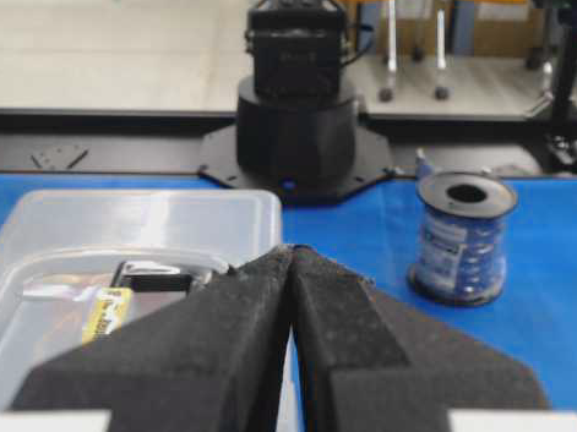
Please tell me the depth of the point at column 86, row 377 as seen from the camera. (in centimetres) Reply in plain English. Measured from the camera, the point at column 86, row 377 is 6.5 centimetres away.
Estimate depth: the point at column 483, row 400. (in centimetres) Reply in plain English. Looking through the camera, the point at column 483, row 400 is about 6.1 centimetres away.
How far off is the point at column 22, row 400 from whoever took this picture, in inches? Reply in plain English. In this image, the depth of the point at column 22, row 400 is roughly 2.5 inches.
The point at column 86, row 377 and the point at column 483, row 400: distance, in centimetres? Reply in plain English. Measured point to point, the point at column 86, row 377 and the point at column 483, row 400 are 3.2 centimetres apart.
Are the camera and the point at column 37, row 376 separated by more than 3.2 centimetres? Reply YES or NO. YES
